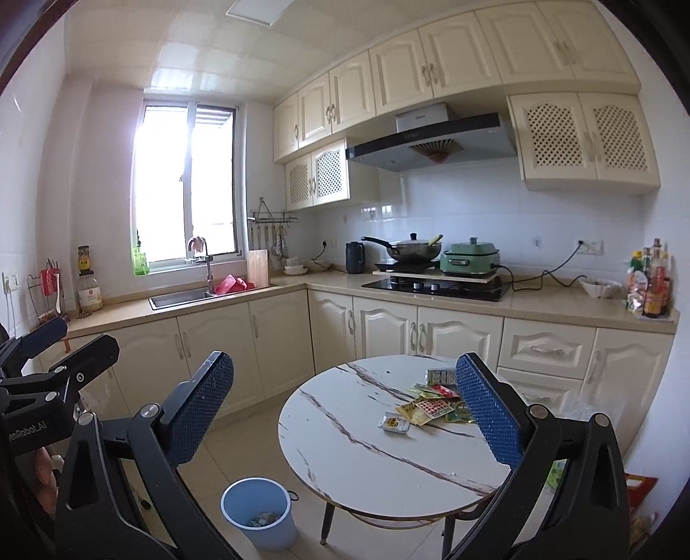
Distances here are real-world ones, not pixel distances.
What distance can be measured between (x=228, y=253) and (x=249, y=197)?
0.50m

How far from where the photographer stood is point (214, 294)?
1.59 meters

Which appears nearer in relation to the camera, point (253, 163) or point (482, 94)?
point (482, 94)

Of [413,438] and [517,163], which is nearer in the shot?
[413,438]

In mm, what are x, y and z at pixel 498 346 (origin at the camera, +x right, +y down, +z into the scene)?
(650, 294, 942)

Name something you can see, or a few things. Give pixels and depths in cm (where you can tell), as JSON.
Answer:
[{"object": "beige counter", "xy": [539, 297], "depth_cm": 98.8}, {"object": "small carton", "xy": [440, 375], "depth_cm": 59.6}, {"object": "sink", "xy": [181, 297]}, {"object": "round marble table", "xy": [367, 457], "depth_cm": 40.2}, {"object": "light blue bin", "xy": [259, 519]}]

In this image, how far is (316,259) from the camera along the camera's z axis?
2492 millimetres

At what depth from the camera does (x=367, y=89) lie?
4.440ft

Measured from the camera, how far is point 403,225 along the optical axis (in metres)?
1.87

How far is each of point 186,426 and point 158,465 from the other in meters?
0.03

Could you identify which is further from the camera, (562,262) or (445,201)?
(445,201)

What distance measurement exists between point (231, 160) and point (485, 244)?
2.06m

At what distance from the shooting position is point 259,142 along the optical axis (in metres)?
2.07

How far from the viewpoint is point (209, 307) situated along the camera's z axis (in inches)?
51.30

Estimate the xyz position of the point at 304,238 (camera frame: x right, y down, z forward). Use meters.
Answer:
(-0.354, -0.358, 2.449)

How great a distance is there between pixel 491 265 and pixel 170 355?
5.451ft

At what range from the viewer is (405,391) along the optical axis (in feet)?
2.01

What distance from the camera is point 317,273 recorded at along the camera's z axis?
219.0 centimetres
